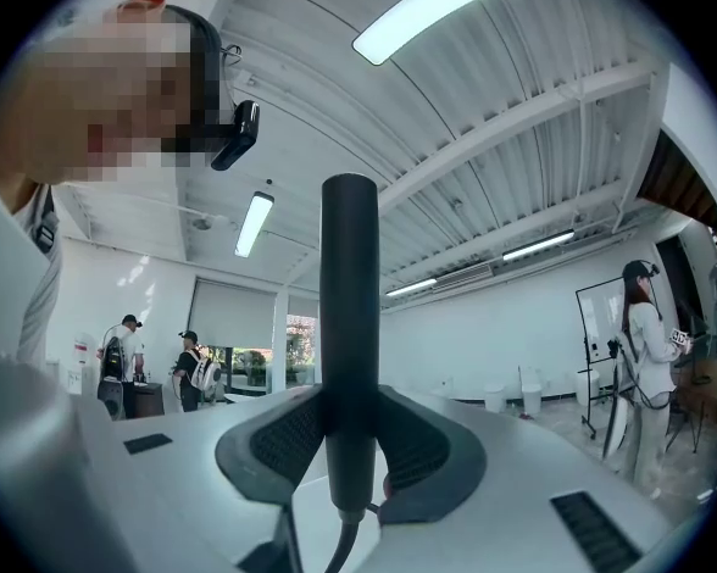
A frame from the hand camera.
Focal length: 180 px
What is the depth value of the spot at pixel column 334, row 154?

Roughly 4.7 feet.

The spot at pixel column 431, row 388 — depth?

Roughly 13.1 feet.

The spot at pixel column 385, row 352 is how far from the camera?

Roughly 16.6 feet.

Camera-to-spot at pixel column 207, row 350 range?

Roughly 8.3 feet.

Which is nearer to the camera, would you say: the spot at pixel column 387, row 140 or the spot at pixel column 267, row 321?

The spot at pixel column 387, row 140.

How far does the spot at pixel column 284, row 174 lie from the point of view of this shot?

Roughly 5.2 feet.

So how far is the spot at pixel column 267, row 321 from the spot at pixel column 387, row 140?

Roughly 11.5 feet.

